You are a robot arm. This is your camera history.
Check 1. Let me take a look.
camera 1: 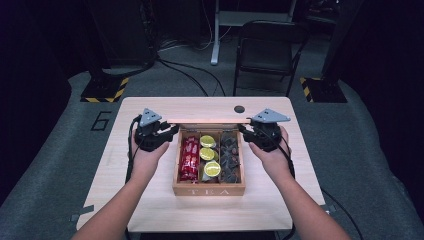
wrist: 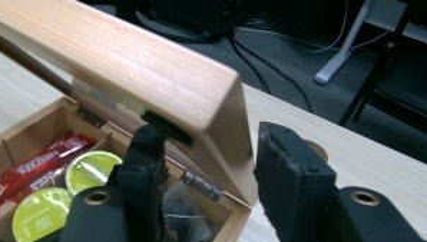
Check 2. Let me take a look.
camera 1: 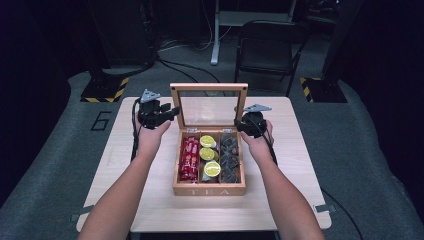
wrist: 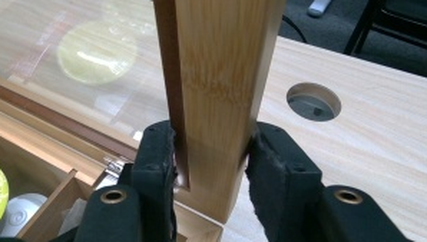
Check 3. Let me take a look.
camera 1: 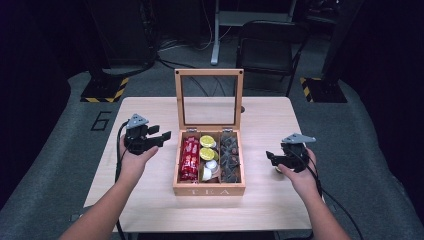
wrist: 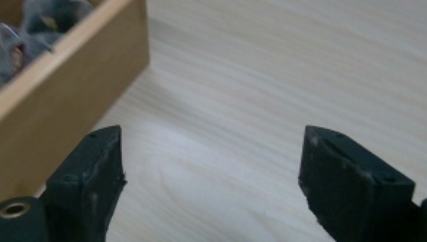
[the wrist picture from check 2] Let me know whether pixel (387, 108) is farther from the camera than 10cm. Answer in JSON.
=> {"estimate": true}
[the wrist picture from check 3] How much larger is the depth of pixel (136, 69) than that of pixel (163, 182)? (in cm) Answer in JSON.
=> {"estimate_cm": 4.1}
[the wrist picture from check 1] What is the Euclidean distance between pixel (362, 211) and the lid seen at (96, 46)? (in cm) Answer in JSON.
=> {"estimate_cm": 6.9}
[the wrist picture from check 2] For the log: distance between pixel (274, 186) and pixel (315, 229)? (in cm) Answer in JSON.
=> {"estimate_cm": 1.4}
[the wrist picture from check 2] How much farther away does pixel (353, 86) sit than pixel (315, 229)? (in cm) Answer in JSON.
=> {"estimate_cm": 24.4}
